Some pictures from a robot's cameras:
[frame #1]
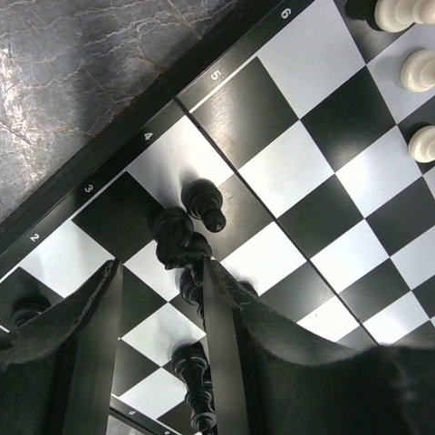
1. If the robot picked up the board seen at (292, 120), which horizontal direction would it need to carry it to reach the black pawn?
Left
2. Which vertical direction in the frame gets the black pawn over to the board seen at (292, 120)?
Up
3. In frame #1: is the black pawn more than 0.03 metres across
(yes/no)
No
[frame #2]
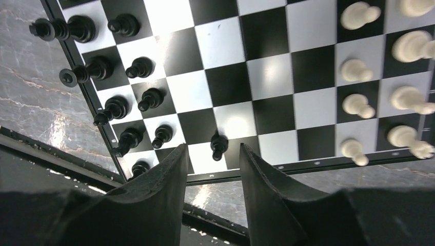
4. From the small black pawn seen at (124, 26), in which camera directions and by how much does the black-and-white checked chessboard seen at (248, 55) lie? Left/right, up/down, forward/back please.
Right by 0.09 metres, down by 0.02 metres, forward by 0.01 metres
